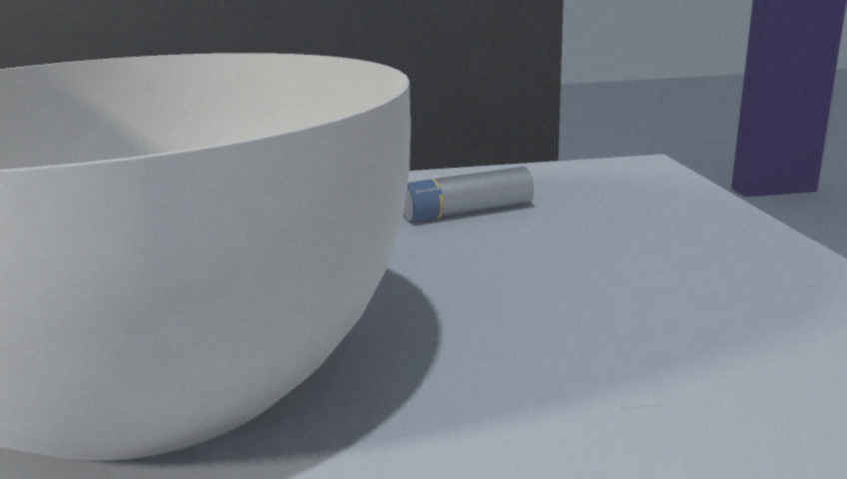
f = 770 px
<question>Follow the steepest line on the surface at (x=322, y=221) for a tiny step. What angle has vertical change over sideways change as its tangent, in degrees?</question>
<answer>86</answer>
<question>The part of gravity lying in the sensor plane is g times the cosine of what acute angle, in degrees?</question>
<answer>21</answer>
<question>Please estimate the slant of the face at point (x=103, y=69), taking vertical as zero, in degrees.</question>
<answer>0</answer>
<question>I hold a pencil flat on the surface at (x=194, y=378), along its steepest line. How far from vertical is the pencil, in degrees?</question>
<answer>28</answer>
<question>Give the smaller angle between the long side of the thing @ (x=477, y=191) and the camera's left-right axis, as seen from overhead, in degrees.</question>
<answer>21</answer>
